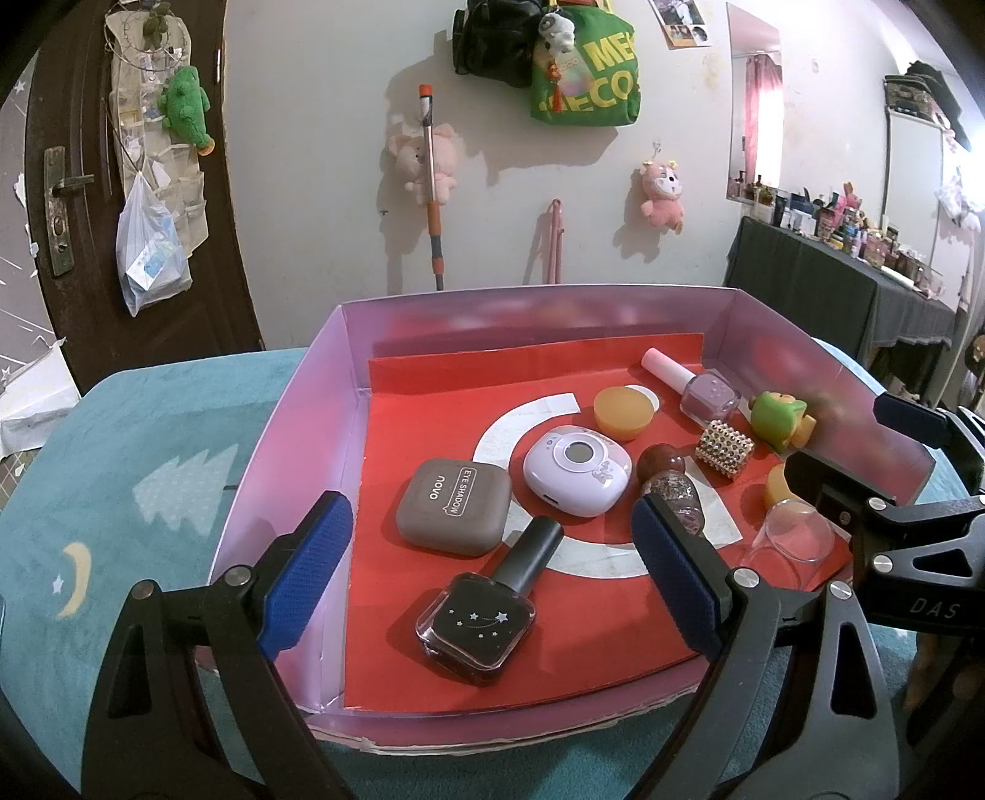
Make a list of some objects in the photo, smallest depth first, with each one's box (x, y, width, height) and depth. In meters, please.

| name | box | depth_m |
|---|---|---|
| black nail polish bottle | [416, 516, 148, 169] | 0.110 |
| brown eye shadow case | [396, 458, 116, 98] | 0.160 |
| pink box | [209, 285, 725, 469] | 0.167 |
| white oval electronic device | [523, 425, 109, 93] | 0.169 |
| silver beaded cube | [694, 421, 60, 58] | 0.178 |
| green yellow toy | [750, 392, 66, 58] | 0.185 |
| purple nail polish bottle | [641, 348, 99, 79] | 0.216 |
| pink plush toy | [388, 124, 69, 81] | 0.892 |
| pink plush toy | [641, 161, 43, 73] | 0.976 |

